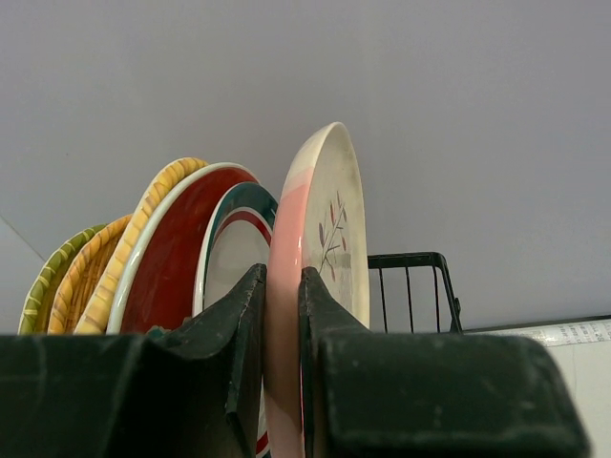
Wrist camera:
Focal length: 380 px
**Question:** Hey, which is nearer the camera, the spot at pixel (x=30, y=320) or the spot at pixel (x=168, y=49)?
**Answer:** The spot at pixel (x=30, y=320).

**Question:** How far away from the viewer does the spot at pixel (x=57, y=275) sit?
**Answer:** Roughly 22.8 cm.

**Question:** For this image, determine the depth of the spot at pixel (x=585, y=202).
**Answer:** Roughly 37.0 cm.

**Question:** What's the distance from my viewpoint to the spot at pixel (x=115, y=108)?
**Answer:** Roughly 30.7 cm.

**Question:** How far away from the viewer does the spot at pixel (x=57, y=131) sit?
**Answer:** Roughly 32.1 cm.

